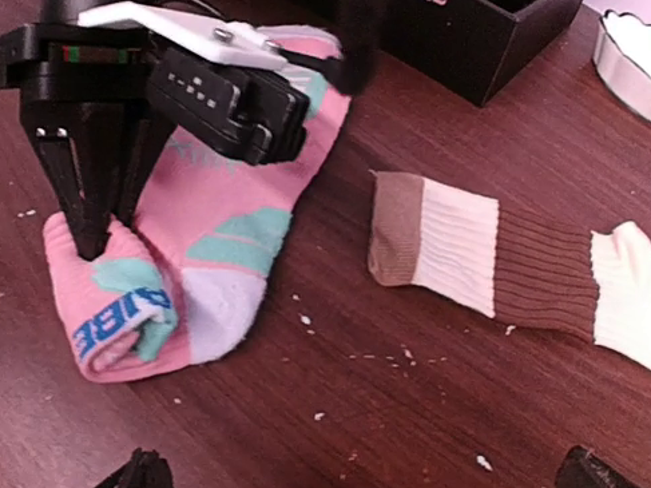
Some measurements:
Operator: Which side of the pink sock at (x=213, y=215) would you tap to send it toward the middle of the picture, left or right?
Robot: left
Operator: On a round trip from its current spot to the pink sock at (x=213, y=215) and back, does the gripper's outbound leg head left in the camera view?
Robot: yes
Operator: To put the black box at (x=460, y=36) at the image centre by sliding the object itself, should it move left or right?
Robot: left
